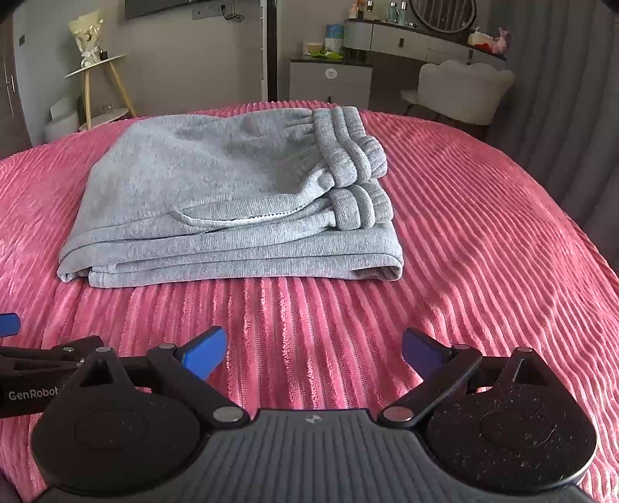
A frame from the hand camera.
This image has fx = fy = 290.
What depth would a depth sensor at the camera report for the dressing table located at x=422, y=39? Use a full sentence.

The dressing table located at x=422, y=39 appears at a camera distance of 973mm.

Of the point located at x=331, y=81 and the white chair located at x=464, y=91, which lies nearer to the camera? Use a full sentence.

Between the point located at x=331, y=81 and the white chair located at x=464, y=91, the one more in the foreground is the white chair.

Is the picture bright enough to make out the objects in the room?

Yes, it's well lit.

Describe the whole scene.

A gripper with two dark jaws is in front of a folded grey garment lying on a pink ribbed cover. Behind it is a room with a small side table holding a wrapped bouquet, a dressing table with a round mirror, and a pale chair. Grey curtains hang on the right.

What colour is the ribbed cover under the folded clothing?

The ribbed cover is pink.

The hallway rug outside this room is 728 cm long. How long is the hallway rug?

728 cm

